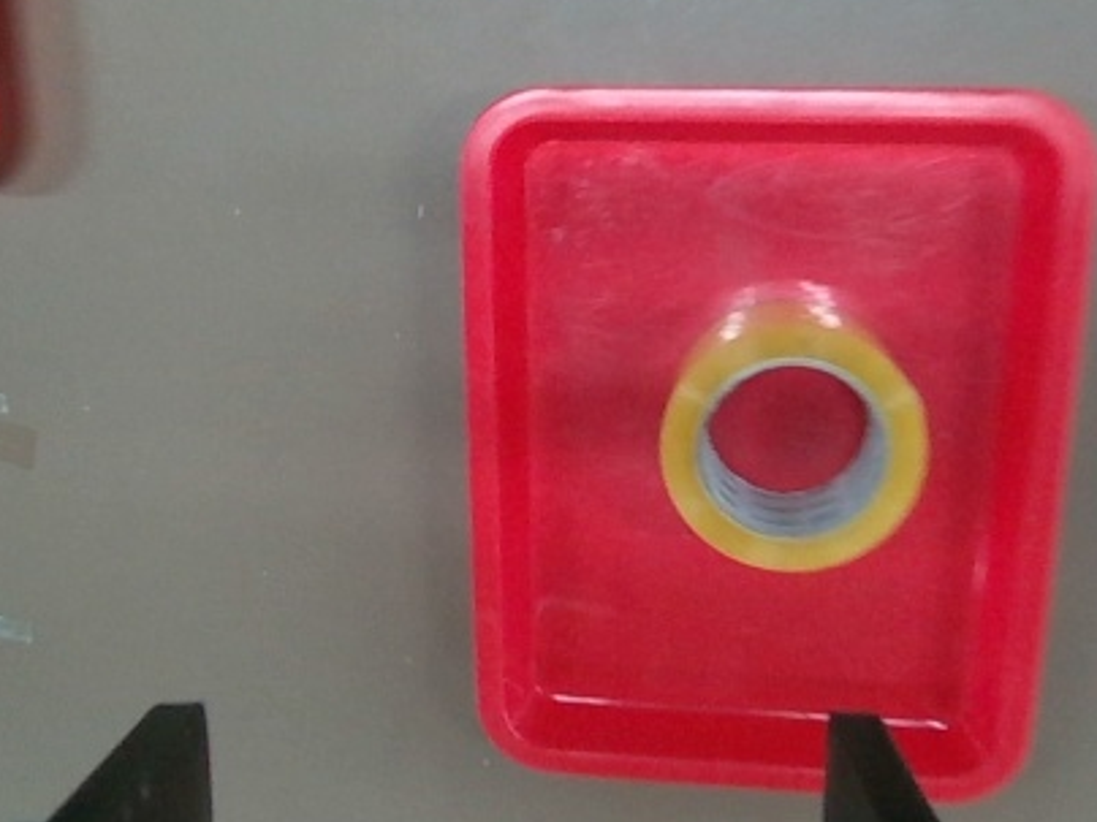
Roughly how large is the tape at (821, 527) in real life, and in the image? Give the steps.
Physical size: about 11.8 cm
Edges: (697, 348), (887, 538)
Size in the image = sqrt((887 - 697)^2 + (538 - 348)^2) = 269 px
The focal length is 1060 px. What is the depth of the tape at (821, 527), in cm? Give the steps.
Depth = focal length * physical size / size in the image = 1060 * 11.8 / 269 = 46.5 cm
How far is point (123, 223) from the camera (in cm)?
51.1
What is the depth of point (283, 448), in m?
0.532
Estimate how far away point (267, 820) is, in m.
0.592
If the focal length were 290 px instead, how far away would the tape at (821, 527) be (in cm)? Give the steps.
Depth = focal length * physical size / size in the image = 290 * 11.8 / 269 = 12.7 cm
